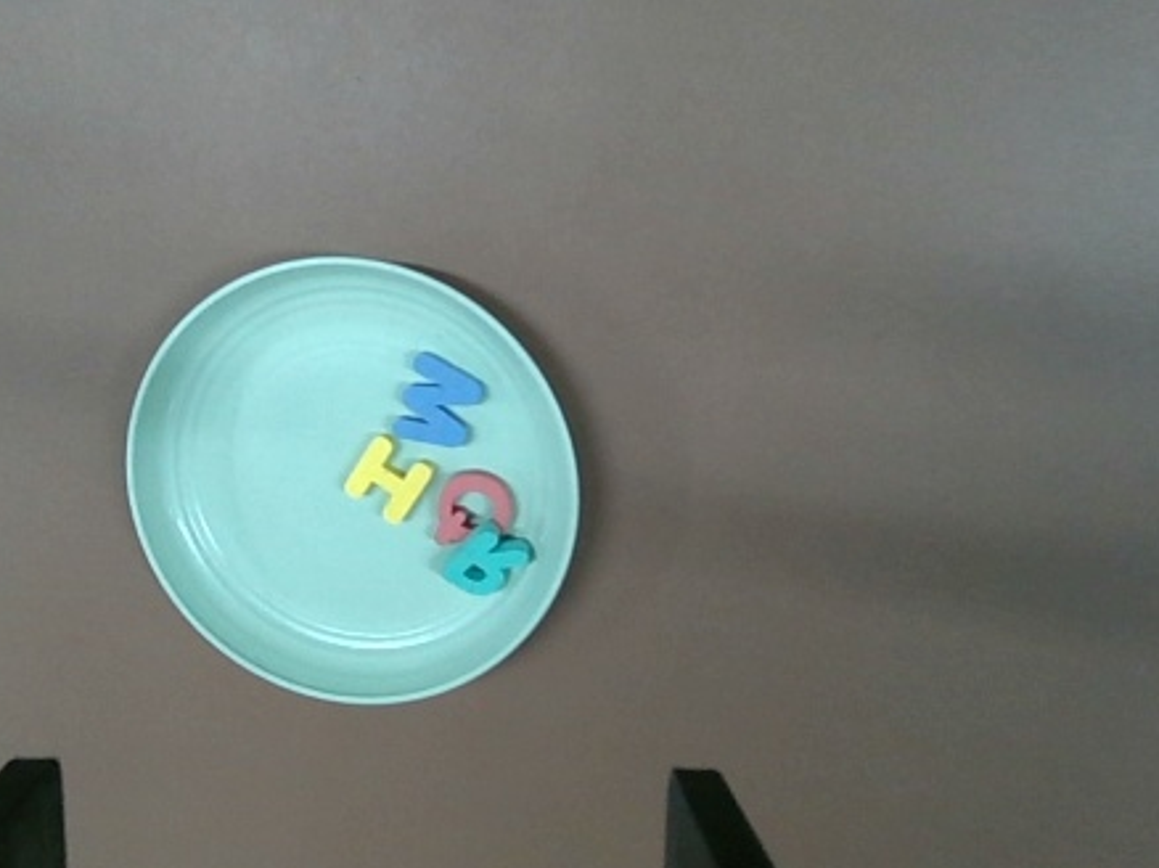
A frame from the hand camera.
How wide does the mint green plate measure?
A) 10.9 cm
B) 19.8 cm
B)
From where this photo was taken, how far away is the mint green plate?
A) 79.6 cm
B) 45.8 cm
B)
